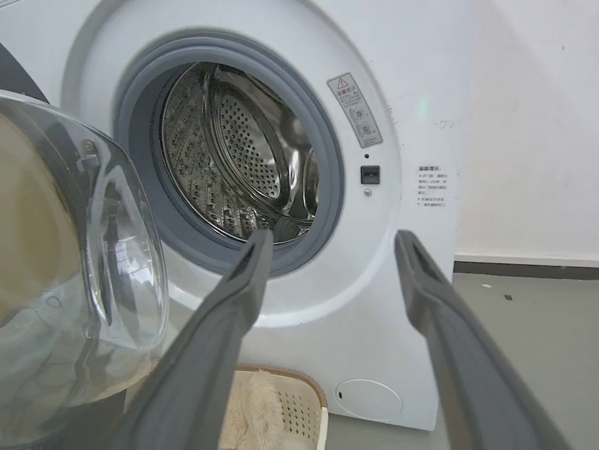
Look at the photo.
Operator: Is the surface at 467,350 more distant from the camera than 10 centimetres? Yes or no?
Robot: no
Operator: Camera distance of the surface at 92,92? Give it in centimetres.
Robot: ~42.6 centimetres
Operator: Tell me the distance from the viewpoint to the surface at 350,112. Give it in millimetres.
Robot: ~327 millimetres
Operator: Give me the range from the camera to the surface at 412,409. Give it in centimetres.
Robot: ~48.3 centimetres
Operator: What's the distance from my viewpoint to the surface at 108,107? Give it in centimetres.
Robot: ~43.0 centimetres
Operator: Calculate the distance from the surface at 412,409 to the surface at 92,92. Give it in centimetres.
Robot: ~67.1 centimetres
